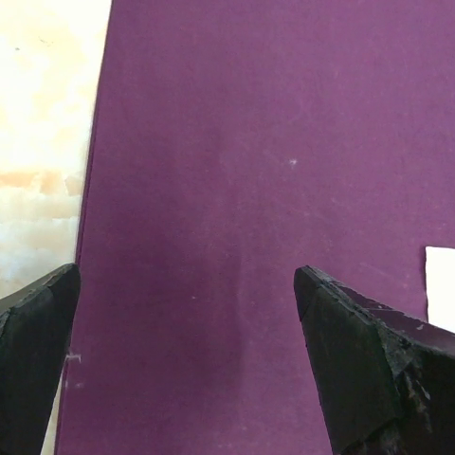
The approach-axis offset between the TCP and the white strip at [448, 265] is 0.033 meters.
From the lens, the purple cloth at [276, 136] is about 0.206 meters away.
